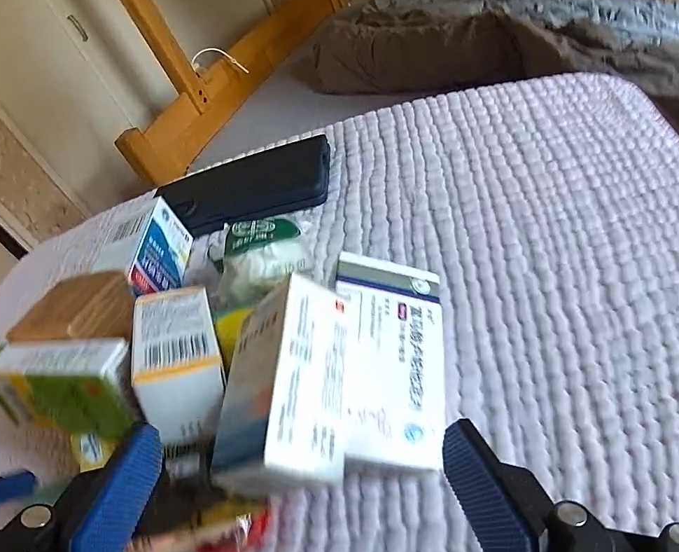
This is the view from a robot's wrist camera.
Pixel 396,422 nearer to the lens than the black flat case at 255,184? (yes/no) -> yes
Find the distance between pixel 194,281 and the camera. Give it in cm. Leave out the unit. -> 27.1
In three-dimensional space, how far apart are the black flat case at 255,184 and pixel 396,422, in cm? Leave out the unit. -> 20.5
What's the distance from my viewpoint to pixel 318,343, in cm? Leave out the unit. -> 14.2
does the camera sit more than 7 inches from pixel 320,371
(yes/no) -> no
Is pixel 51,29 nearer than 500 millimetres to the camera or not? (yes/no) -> no
